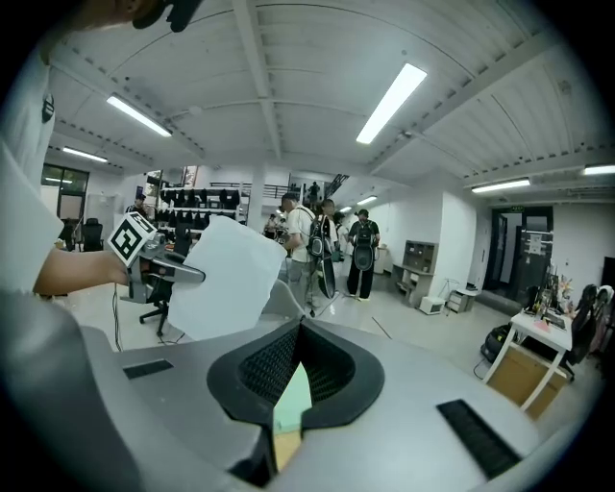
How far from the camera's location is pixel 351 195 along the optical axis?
4.96m

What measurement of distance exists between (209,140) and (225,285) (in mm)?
3489

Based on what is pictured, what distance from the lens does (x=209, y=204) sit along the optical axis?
2.42m

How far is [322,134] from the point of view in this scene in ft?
6.83

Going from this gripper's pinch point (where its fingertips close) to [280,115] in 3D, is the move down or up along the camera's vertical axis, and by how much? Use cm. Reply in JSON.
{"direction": "up", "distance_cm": 199.6}

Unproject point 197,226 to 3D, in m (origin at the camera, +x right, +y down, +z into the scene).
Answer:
(-2.083, -0.397, 2.425)

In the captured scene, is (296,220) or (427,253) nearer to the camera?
(296,220)

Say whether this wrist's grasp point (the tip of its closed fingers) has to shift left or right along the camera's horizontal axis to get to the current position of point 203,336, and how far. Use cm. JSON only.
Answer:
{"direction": "left", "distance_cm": 20.8}

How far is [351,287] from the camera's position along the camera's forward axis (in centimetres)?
282.4

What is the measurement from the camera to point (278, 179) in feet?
18.86

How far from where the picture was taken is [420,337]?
148.4cm

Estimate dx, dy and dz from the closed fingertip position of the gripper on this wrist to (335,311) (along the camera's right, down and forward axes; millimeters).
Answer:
(498, 995, 2096)

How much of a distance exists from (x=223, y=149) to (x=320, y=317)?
12.838ft

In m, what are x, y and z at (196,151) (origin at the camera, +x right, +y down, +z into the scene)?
(-2.396, -2.106, 2.416)

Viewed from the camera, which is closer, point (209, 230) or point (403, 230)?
point (209, 230)

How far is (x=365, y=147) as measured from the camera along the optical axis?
2242 millimetres

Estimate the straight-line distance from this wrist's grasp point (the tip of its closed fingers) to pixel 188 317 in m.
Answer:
0.28

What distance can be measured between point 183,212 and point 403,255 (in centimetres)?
498.9

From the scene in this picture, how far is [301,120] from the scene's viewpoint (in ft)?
5.90

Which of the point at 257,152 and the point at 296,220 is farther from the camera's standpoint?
the point at 257,152

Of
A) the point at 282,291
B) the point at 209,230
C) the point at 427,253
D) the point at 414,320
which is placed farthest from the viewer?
the point at 427,253

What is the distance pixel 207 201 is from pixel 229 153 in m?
1.30

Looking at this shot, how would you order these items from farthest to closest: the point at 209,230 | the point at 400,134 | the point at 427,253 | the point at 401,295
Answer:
the point at 401,295
the point at 427,253
the point at 400,134
the point at 209,230

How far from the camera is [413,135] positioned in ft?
4.59

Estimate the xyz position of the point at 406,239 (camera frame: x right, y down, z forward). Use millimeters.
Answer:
(2463, -172, 3108)

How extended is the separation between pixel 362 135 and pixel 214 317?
2128 millimetres

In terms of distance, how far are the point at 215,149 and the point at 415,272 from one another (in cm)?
495.6
